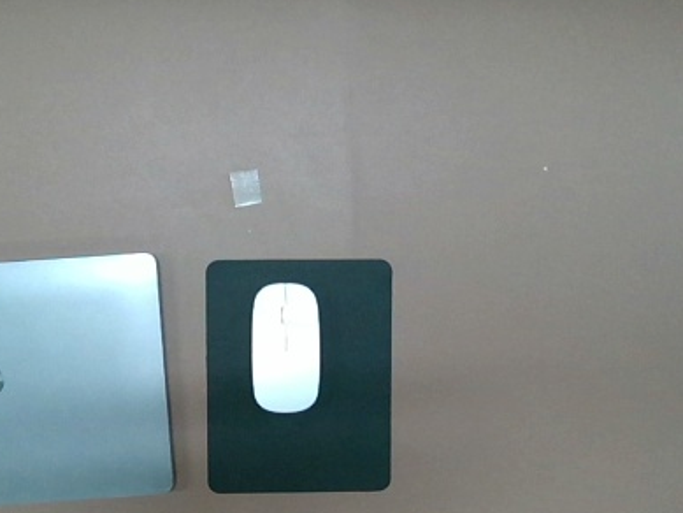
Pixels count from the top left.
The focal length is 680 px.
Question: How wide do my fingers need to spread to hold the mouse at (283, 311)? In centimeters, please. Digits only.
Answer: 6

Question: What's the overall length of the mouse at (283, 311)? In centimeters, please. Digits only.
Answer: 11

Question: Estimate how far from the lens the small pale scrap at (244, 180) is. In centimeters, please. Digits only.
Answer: 60

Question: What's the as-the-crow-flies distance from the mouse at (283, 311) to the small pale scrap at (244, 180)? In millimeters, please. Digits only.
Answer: 120

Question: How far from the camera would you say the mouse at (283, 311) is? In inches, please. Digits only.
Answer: 24

